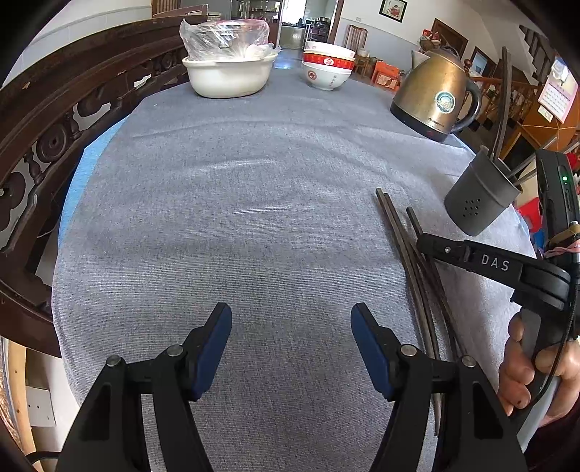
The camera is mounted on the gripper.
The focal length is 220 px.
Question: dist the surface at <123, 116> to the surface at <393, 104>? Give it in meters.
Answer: About 0.591 meters

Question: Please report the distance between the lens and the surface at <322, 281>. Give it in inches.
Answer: About 6.6 inches

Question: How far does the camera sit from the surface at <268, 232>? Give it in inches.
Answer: About 7.3 inches

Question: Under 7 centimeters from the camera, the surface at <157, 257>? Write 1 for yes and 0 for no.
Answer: 0

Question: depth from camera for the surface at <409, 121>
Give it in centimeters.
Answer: About 37.2 centimeters

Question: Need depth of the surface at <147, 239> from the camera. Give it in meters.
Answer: About 0.165 meters

